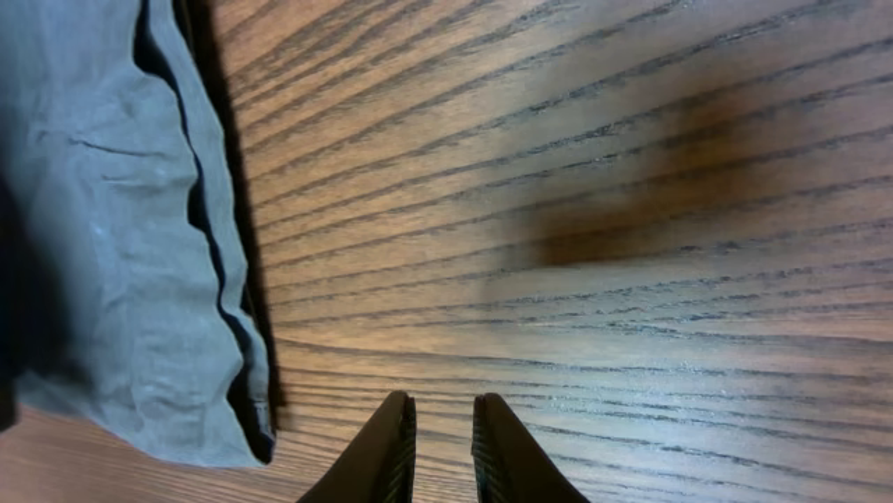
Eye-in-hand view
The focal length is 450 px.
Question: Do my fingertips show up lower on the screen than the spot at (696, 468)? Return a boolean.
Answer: false

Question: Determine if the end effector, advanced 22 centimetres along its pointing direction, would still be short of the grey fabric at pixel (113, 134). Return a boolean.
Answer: false

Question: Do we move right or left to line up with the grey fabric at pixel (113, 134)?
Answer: left

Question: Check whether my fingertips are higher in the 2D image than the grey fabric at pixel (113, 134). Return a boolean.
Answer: false

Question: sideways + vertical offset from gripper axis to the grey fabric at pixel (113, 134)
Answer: left by 11.8 centimetres, up by 4.2 centimetres

